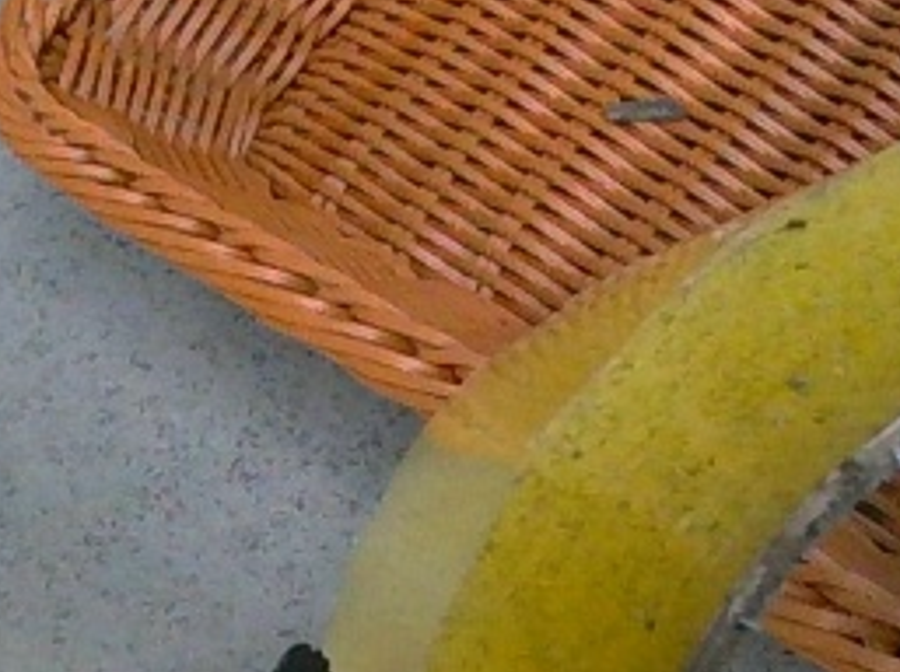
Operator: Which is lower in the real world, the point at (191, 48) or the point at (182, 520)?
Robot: The point at (182, 520)
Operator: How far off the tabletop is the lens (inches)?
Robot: About 10.7 inches
